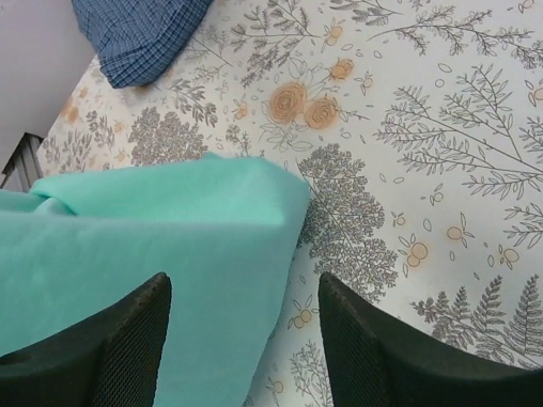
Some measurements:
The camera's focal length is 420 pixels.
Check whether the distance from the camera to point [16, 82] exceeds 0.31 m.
yes
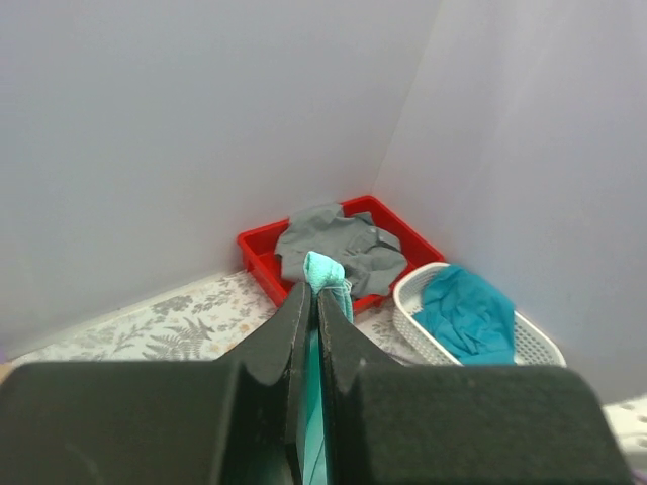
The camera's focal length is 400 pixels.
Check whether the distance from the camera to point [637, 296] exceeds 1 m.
no
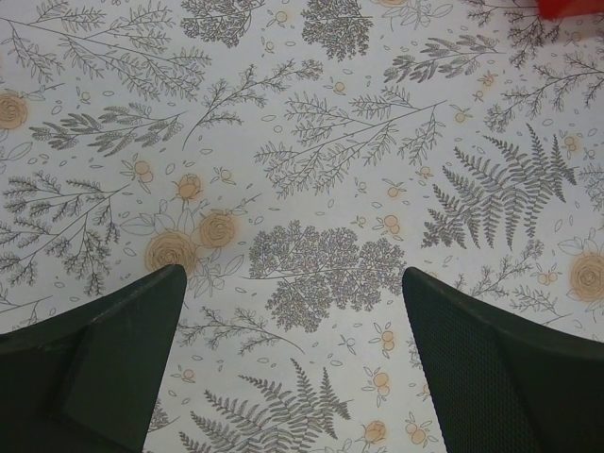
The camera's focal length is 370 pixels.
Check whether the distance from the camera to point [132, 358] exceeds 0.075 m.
yes
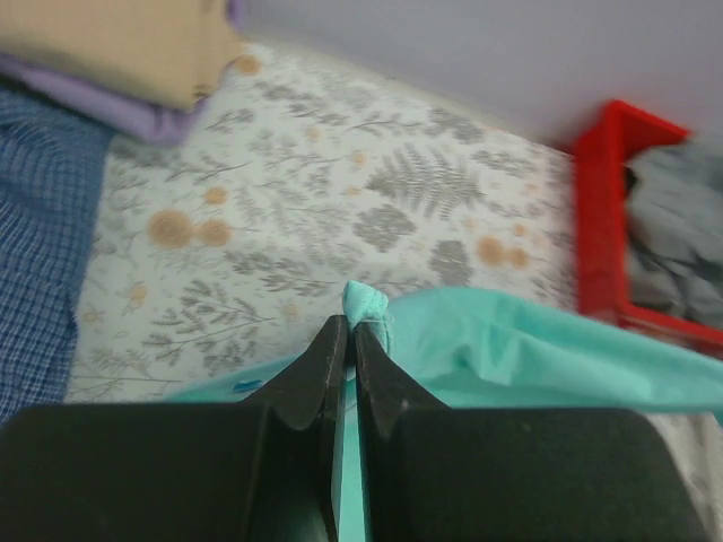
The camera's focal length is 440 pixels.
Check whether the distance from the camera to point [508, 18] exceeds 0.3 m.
yes
